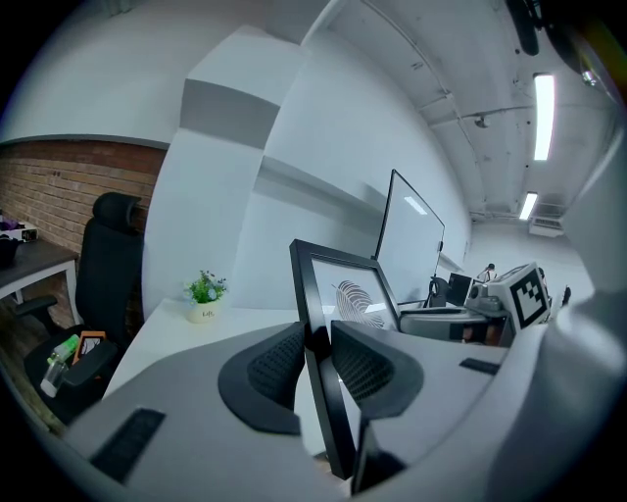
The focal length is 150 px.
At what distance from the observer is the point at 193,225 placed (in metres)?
0.489

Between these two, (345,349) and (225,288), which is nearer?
(345,349)

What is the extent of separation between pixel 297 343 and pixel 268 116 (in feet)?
2.355

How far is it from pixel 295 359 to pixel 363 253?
1.192m

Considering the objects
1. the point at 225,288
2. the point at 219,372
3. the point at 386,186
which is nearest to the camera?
the point at 219,372

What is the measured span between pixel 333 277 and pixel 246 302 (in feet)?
2.760

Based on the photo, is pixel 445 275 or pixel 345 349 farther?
pixel 445 275

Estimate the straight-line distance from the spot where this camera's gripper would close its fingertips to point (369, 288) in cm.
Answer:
6.9

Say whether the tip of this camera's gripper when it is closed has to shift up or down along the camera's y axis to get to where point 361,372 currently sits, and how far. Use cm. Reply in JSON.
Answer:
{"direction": "down", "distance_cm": 1.8}

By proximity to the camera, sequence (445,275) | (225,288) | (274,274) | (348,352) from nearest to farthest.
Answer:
(348,352), (225,288), (274,274), (445,275)

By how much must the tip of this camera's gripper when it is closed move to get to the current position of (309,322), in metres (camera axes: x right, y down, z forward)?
(-0.013, 0.005, 0.002)

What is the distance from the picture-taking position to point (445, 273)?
7.744ft

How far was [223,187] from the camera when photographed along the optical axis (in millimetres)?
525

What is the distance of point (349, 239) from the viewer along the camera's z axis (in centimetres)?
110.9

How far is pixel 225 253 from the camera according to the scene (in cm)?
56.4

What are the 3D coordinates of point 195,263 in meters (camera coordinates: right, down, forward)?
(-0.492, 0.056, 0.507)

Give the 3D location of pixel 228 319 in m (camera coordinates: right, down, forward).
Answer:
(-0.346, 0.277, 0.508)

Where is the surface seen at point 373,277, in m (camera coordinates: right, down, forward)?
(0.068, 0.033, 0.165)

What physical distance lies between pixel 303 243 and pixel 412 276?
131.3cm

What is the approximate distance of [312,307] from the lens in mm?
119

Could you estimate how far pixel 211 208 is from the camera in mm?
514

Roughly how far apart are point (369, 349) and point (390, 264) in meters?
0.974

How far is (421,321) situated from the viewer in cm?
13.8

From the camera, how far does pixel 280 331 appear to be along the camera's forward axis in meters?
0.089

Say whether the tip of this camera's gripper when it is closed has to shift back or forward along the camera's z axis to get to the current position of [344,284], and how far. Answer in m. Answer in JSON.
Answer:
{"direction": "forward", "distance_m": 0.033}

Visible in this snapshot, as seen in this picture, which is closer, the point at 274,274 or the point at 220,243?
the point at 220,243

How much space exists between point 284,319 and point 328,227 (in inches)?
25.19
